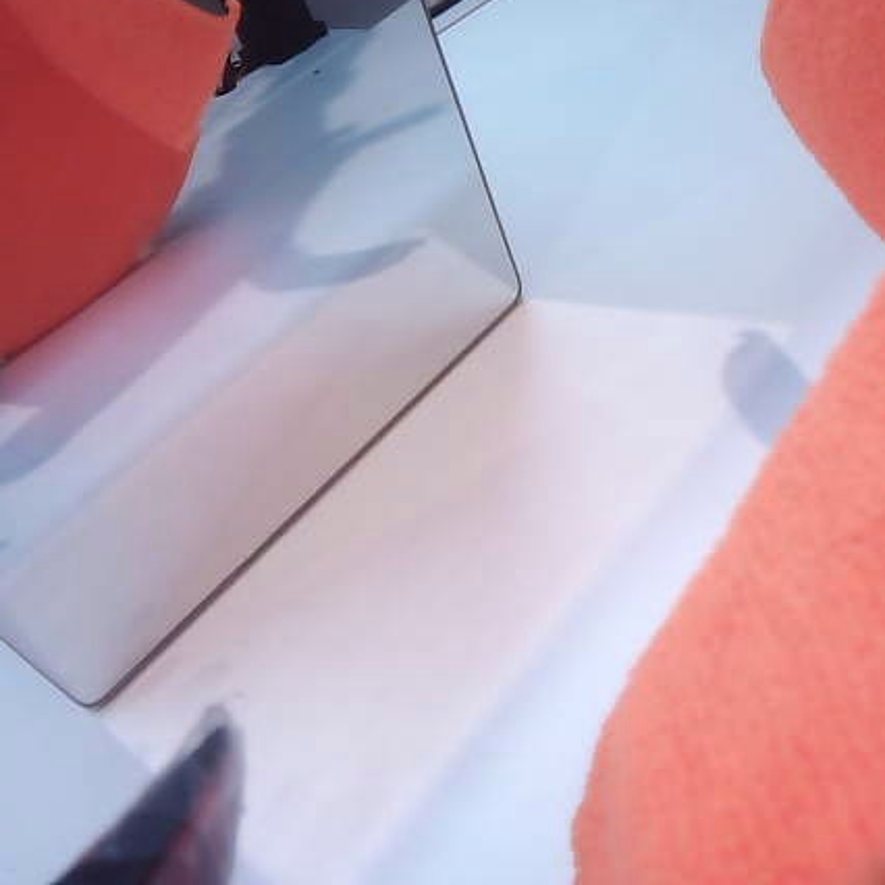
Q1. Please check if the fingers are aligned to the cloth at (38, 84) within 4.5 centimetres. (Y/N)
A1. N

Q2. How much approach distance remains between the fingertips and the cloth at (38, 84)? Measure in cm.
A2. 13.4 centimetres

